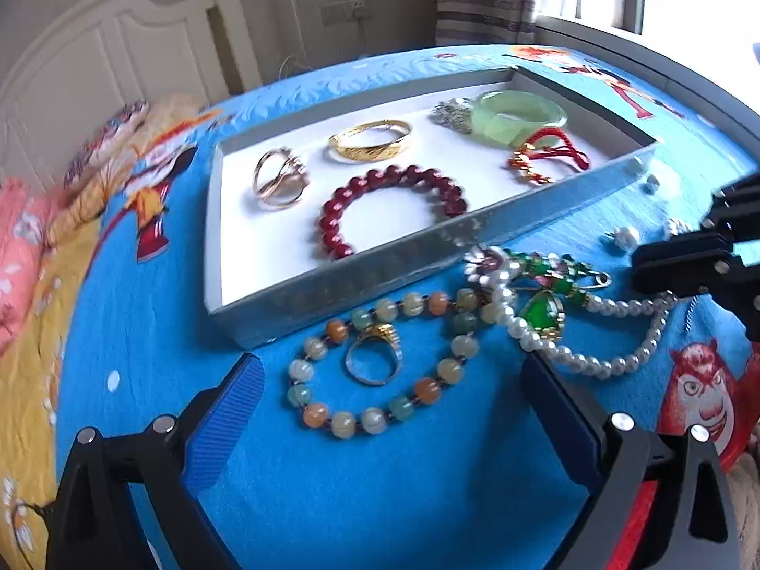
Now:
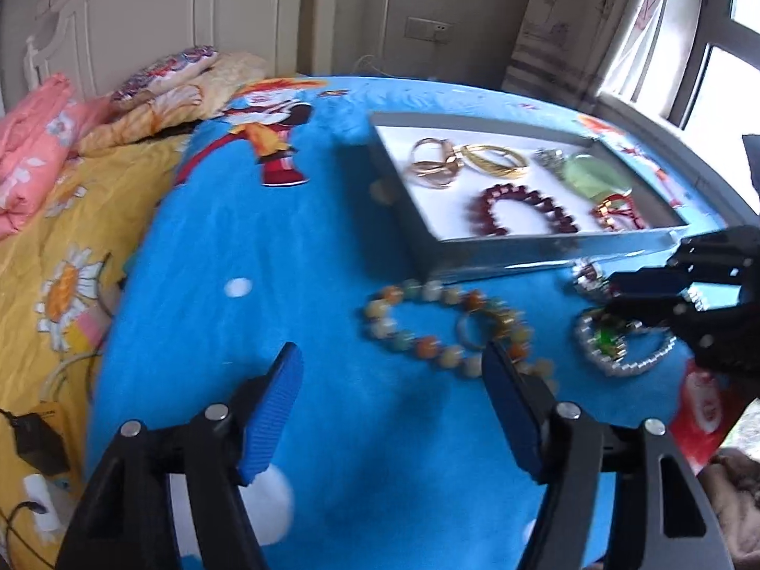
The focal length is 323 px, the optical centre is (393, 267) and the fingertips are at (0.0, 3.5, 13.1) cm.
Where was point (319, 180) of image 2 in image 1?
[179, 239]
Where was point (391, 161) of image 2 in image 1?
[207, 206]
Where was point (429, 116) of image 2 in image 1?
[289, 118]
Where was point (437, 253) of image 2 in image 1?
[226, 322]
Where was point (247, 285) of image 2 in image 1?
[118, 378]
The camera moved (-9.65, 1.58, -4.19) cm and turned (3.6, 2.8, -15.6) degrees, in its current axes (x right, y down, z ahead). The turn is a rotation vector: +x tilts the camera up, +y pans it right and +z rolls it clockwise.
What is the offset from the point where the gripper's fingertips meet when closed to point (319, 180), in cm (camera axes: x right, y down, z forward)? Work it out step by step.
In image 1: (179, 239)
Lens distortion: too large to triangulate
Depth by eye ≈ 22.6 cm
Right of the camera ≈ -5.4 cm
Down from the camera ≈ -6.4 cm
Offset = (right, down, depth) - fingertips = (-5.4, -6.4, 22.6) - (0.0, 3.5, 13.1) = (-5.4, -9.9, 9.5) cm
Is that point where the fingertips would close? no
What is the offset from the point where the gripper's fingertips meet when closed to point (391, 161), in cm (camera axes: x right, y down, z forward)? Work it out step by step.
In image 1: (207, 206)
Lens distortion: too large to triangulate
Depth by eye ≈ 19.4 cm
Right of the camera ≈ -0.1 cm
Down from the camera ≈ -6.7 cm
Offset = (right, down, depth) - fingertips = (-0.1, -6.7, 19.4) - (0.0, 3.5, 13.1) = (-0.1, -10.2, 6.3) cm
Is that point where the fingertips would close? no
